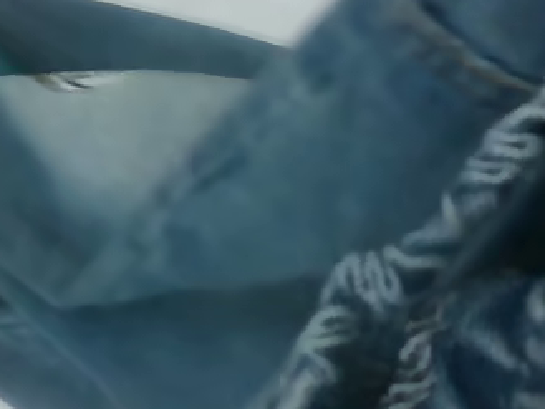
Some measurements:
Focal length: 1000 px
the spot at pixel x=244, y=50 depth estimate - 15.1 inches
sensor-to-spot at pixel x=207, y=76 distance - 15.4 inches
the spot at pixel x=158, y=62 camera range - 16.0 inches
estimated depth of the spot at pixel x=292, y=5 - 14.9 inches
lens-to-spot at pixel x=236, y=4 distance - 15.5 inches
Distance (the spot at pixel x=292, y=5, the spot at pixel x=158, y=62) - 2.4 inches
straight-line distance the spot at pixel x=207, y=76 to the spot at pixel x=244, y=50 - 0.7 inches
